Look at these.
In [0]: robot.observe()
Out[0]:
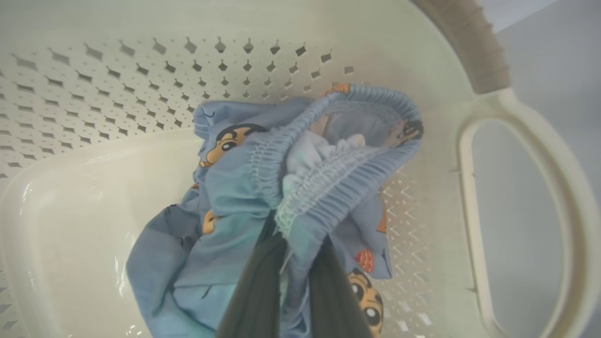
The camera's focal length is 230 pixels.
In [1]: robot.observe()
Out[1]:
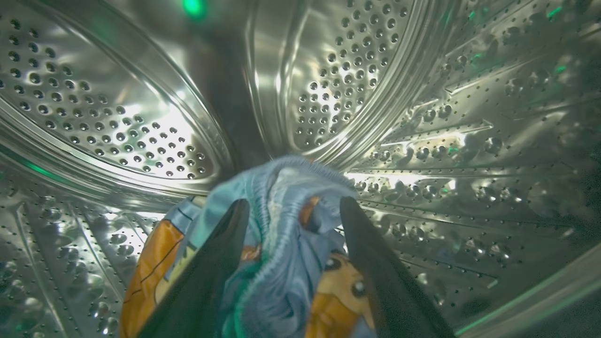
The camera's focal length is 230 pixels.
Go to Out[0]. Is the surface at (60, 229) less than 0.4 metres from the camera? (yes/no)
yes
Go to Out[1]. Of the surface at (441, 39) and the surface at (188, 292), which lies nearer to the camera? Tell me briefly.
That's the surface at (188, 292).
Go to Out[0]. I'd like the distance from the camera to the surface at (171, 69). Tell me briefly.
0.106 metres.
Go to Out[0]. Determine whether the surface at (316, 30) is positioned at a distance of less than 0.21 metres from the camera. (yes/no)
yes
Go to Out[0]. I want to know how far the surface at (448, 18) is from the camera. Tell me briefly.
Roughly 0.069 metres from the viewpoint.
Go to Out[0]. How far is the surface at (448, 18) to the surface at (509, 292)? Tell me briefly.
I get 0.359 metres.
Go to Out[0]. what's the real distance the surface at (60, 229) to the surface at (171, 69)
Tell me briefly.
Estimated: 0.154 metres.
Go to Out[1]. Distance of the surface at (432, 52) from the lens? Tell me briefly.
Estimated at 0.238 metres.
